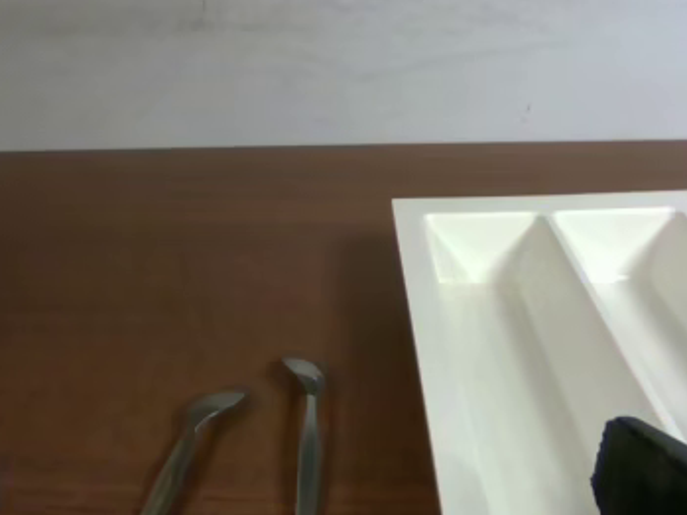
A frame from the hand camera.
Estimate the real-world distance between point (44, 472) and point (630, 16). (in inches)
22 in
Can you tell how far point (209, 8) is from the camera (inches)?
22 in
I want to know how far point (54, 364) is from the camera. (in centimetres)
37 cm
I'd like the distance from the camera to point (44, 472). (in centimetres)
30 cm
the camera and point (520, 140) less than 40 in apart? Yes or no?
yes
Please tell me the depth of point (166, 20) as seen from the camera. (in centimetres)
57 cm
